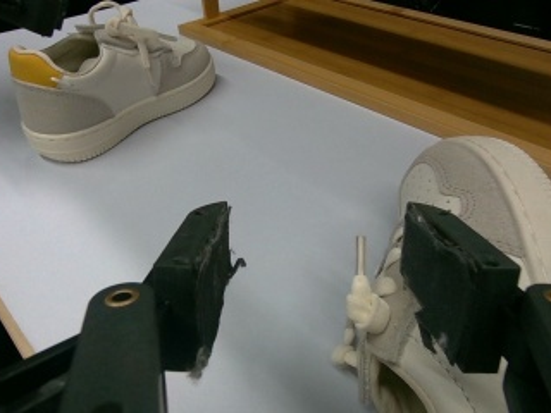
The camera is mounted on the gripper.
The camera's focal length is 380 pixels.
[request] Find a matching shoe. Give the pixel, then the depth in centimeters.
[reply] (488,214), 12.2 centimetres
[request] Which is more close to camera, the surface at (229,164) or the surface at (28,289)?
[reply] The surface at (28,289) is closer.
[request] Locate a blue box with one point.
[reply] I can't answer that: there isn't a blue box in the photo.
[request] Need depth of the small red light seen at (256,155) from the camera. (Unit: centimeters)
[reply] I'd need a view that shows the small red light, and this one doesn't.
